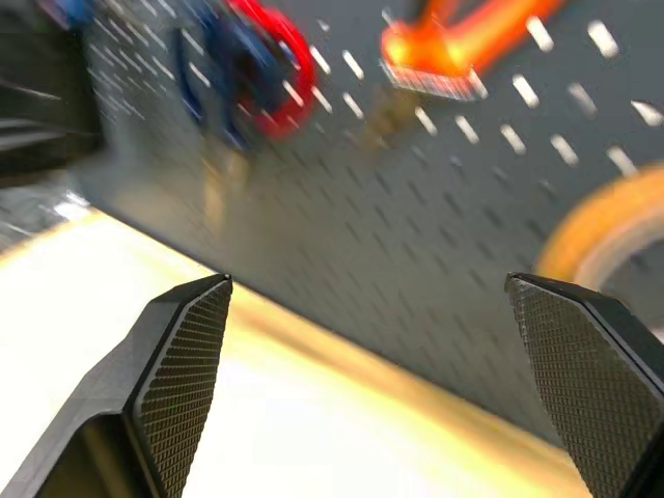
Question: I'm trying to figure out if the surface at (363, 461) or the surface at (549, 54) is closer to the camera. Which?
Answer: the surface at (549, 54)

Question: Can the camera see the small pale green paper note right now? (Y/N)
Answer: N

Question: From the camera's point of view, is the surface at (473, 317) or the surface at (657, 275) farther away?
Answer: the surface at (473, 317)

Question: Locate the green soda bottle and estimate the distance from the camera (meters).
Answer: green soda bottle not visible

Question: What's the range from the camera to the board near (415, 206)?
Answer: ~0.238m

